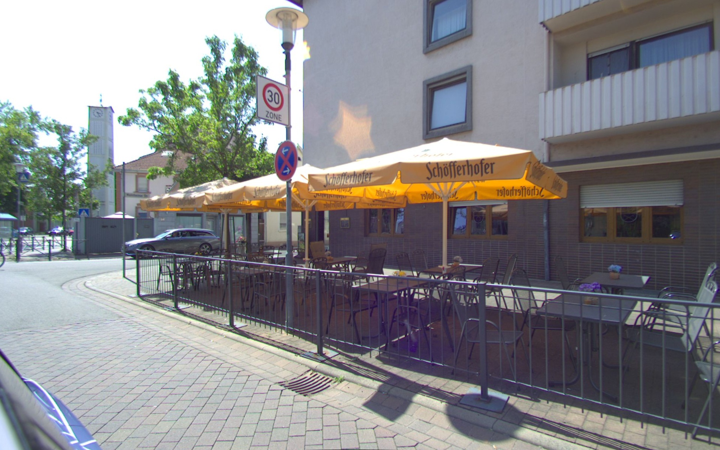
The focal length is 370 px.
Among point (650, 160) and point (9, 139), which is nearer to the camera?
point (650, 160)

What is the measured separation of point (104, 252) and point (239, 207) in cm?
1729

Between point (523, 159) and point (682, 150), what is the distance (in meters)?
5.81

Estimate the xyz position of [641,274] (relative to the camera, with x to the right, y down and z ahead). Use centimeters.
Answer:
(631, 108, 824)

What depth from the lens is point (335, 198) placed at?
20.5ft

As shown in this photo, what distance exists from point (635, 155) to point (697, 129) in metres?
1.30

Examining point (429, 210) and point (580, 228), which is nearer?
point (580, 228)

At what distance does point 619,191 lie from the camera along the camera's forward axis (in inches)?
339

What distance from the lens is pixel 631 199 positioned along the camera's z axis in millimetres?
8486

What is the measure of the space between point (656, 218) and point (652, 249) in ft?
2.20

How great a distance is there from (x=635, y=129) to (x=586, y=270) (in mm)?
3266

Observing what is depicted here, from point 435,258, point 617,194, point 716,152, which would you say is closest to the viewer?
point 716,152

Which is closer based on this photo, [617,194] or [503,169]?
[503,169]

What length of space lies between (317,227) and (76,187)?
58.4 ft

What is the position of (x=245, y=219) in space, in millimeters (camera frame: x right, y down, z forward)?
(-5222, -184, 17973)

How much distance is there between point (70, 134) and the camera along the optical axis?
2440 centimetres

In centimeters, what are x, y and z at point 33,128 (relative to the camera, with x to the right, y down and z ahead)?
(-3261, -936, 3801)

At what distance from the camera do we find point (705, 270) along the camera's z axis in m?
7.49

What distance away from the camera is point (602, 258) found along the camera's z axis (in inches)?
345

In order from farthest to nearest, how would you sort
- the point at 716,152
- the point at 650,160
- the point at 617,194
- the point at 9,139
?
the point at 9,139, the point at 617,194, the point at 650,160, the point at 716,152

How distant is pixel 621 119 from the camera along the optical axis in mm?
7968

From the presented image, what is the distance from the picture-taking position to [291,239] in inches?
1165

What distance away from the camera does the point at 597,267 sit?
8.98m
